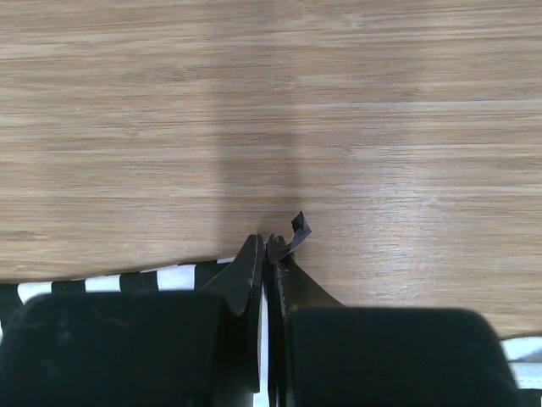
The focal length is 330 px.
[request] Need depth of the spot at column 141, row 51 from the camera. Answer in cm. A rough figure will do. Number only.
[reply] 14
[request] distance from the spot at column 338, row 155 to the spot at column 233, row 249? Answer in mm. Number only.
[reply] 64
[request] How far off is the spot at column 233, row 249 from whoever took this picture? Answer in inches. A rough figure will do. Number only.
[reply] 6
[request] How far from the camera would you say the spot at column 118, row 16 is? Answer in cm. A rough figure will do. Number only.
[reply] 13
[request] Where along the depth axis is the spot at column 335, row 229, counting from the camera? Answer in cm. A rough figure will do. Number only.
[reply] 15
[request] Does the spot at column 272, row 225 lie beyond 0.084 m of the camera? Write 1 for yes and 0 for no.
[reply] 1
